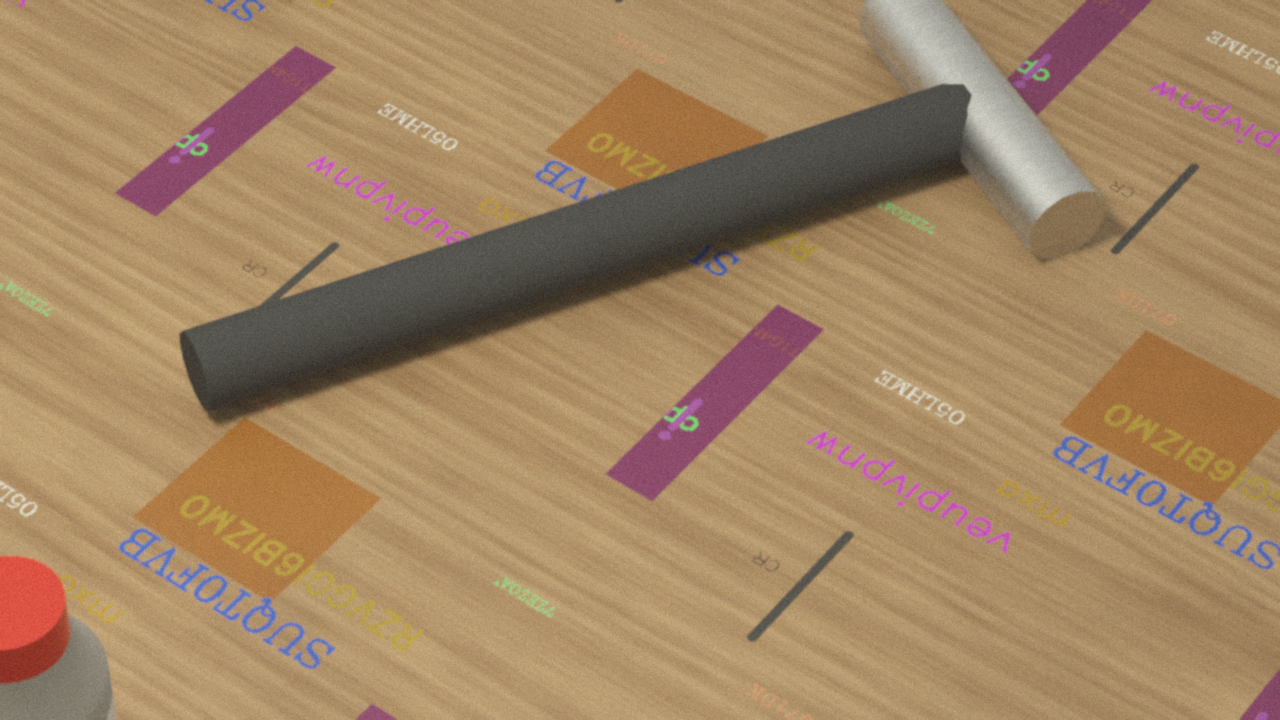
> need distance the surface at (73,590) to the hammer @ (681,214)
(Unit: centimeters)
Around 21.6 cm, point to point.
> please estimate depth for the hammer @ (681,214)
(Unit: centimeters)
The depth is 108.5 cm.
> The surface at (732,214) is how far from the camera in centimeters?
Estimated at 109.2 cm.
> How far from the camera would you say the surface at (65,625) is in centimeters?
It's 88.8 cm away.
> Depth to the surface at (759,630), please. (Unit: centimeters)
Its depth is about 100.4 cm.
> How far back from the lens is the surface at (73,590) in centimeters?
About 101.1 cm.
